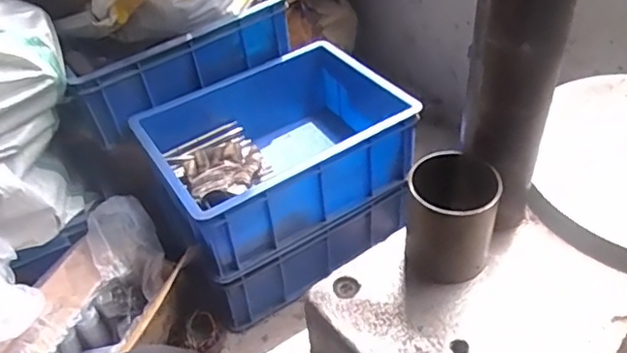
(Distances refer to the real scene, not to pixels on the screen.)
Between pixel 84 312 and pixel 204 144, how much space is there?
1.122 ft

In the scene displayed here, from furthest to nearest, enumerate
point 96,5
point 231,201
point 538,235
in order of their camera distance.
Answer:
point 96,5, point 231,201, point 538,235

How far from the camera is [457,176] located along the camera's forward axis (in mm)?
476

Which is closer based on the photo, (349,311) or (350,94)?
(349,311)

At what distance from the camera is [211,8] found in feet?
3.259

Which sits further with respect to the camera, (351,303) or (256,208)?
(256,208)

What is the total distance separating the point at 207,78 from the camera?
1.028m

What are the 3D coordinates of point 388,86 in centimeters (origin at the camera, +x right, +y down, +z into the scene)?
(13.5, -16.1, 104.2)

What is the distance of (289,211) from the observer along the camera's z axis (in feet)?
2.886

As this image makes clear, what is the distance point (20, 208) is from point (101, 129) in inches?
6.96

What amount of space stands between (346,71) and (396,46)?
389mm

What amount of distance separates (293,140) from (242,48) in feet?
0.658

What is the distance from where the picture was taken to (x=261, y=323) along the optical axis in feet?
3.199

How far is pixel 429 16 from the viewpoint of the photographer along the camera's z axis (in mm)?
1287

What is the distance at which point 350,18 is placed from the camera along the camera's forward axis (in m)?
1.307

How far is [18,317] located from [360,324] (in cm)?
60.9

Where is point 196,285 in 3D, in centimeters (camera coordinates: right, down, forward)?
(-18.7, 17.4, 92.9)

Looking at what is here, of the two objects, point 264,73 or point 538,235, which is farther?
point 264,73

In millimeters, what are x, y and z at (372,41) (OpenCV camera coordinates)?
(145, -335, 1437)

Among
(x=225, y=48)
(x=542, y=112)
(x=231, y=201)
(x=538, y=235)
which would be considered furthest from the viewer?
(x=225, y=48)

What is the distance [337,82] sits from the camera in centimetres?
106.9

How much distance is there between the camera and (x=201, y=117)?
1023mm

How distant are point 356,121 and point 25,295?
2.051 feet
